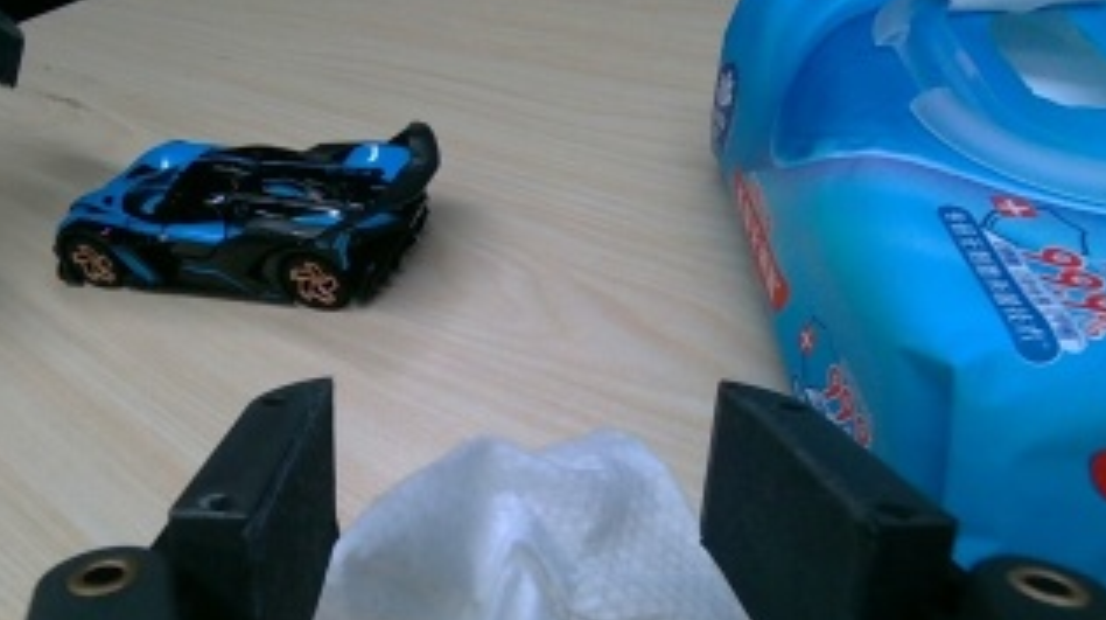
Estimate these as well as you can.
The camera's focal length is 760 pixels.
In pixel coordinates where y counts downward from the top row, which of the car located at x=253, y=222 or the wipe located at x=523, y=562 has the larger y value?
(A) the car
(B) the wipe
Answer:
(B)
If I tell a helper to swap the wipe with the car, in which direction would they carry the car across the image, right or left?
(A) right
(B) left
Answer:
(A)
With y pointing up, when moving the mouse from the wipe to the car, is the vertical offset negative or positive?
(A) positive
(B) negative
Answer:
(A)
If I want to set a napkin beside the car on the side facing the wipe, which side of the car is that in the image, left or right?
(A) right
(B) left
Answer:
(A)
In a nearest-first ordering of the wipe and the car by distance from the camera, would placing the car first be wrong or correct?
(A) correct
(B) wrong
Answer:
(B)
If arms enter from the left and right edges of the photo and the nearer arm always does the grasp, should the left arm take the blue wipes pack?
(A) no
(B) yes
Answer:
(A)
